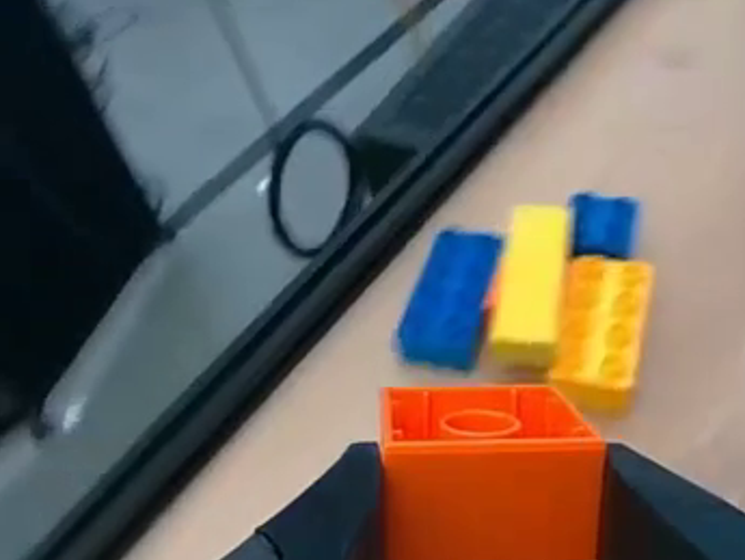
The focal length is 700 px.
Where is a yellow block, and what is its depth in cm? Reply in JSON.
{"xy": [523, 336], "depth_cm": 25.8}
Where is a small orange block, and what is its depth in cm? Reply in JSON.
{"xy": [493, 450], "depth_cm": 10.0}
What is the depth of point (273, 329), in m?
0.302
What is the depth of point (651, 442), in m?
0.267
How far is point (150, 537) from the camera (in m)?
0.272
